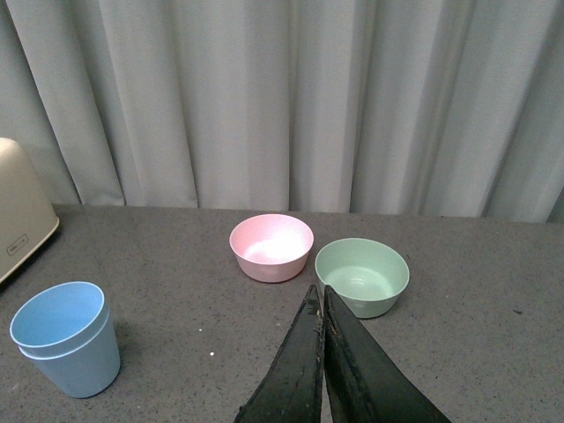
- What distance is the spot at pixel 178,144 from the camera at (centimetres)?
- The camera is 57.9 cm from the spot at pixel 178,144.
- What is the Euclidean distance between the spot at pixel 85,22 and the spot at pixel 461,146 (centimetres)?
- Straight line: 62.1 cm.
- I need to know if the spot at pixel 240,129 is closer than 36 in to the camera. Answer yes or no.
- yes
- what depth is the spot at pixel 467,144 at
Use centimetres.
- 59.1 cm.
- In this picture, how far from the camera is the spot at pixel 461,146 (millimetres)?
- Maybe 600 mm.
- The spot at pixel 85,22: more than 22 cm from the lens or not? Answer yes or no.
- yes
